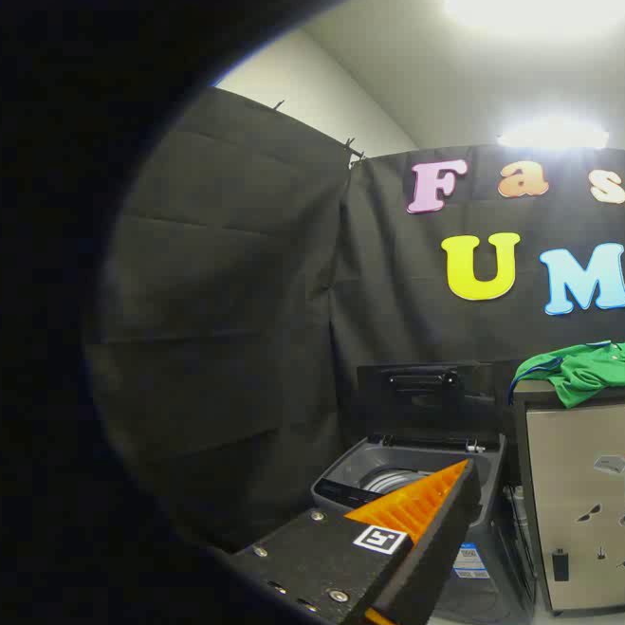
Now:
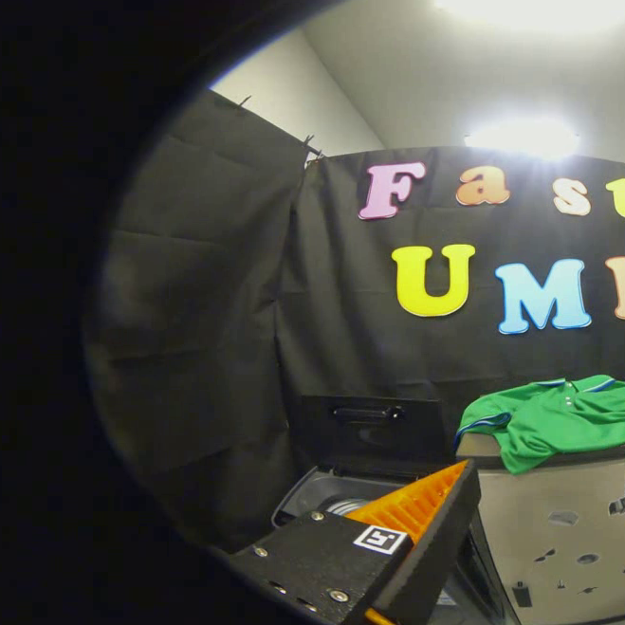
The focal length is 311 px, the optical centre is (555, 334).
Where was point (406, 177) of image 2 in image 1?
[449, 174]
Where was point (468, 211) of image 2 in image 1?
[510, 202]
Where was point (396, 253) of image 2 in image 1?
[446, 243]
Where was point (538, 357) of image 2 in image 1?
[584, 335]
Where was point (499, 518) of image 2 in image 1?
[546, 464]
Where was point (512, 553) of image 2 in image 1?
[556, 510]
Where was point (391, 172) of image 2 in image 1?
[435, 169]
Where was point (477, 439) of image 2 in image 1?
[531, 383]
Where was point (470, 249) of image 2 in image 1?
[515, 237]
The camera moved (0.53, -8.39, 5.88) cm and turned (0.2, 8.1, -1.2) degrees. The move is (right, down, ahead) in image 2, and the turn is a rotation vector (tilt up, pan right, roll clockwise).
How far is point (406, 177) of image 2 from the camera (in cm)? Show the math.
Same point in image 1: (449, 174)
Lens distortion: too large to triangulate
Depth by eye ≈ 105.6 cm
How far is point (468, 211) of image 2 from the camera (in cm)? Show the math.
Same point in image 1: (510, 202)
Lens distortion: too large to triangulate
Depth by eye ≈ 115.4 cm
